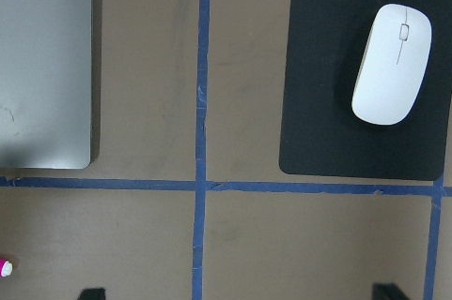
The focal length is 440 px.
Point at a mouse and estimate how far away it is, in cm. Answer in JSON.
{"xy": [399, 42], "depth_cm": 40.1}
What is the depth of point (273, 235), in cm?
44.0
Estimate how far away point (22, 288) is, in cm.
44.1
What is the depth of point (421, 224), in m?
0.44
